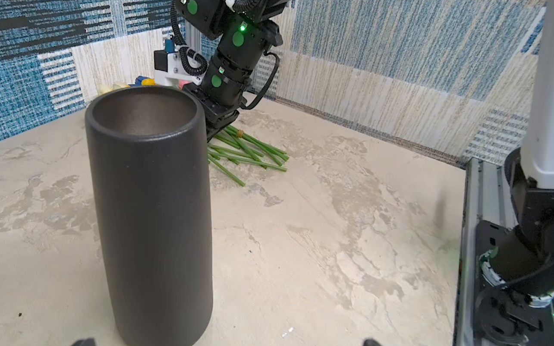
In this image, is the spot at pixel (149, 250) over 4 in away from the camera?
Yes
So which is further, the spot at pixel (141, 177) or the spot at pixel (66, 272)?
The spot at pixel (66, 272)
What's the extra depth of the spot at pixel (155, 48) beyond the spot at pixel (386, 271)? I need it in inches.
About 13.7 in
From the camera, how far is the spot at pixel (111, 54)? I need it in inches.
About 24.9 in
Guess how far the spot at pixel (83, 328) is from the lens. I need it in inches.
About 9.9 in
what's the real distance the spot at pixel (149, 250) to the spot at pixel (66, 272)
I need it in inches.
About 8.0 in
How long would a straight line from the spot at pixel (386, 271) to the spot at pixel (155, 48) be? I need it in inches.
About 28.2 in
